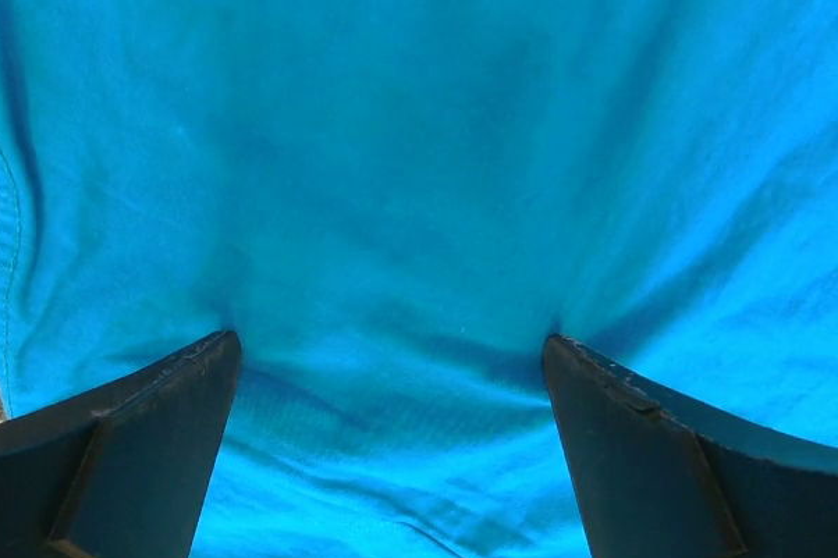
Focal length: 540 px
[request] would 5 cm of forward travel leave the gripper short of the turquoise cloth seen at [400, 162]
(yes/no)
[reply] No
